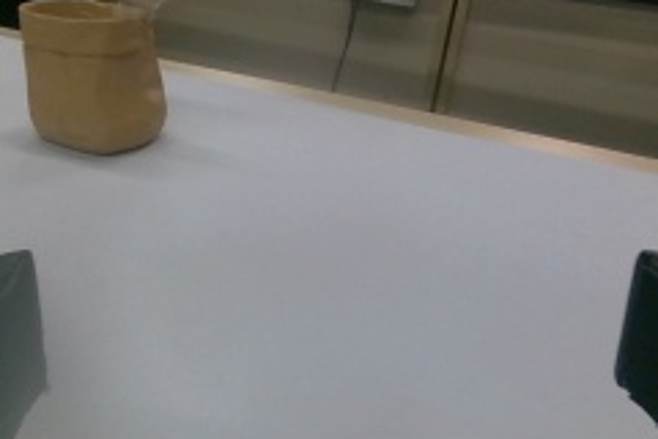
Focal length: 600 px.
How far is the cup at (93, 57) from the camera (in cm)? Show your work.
Real size ≈ 7.4 cm
Opposite edges: (26, 57), (154, 57)
Apparent size = 154 - 26 = 128 px
Distance = focal length * real size / apparent size = 600 * 7.4 / 128 = 34.7 cm
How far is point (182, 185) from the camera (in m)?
0.33
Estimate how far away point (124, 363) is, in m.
0.21
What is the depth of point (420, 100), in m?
1.54
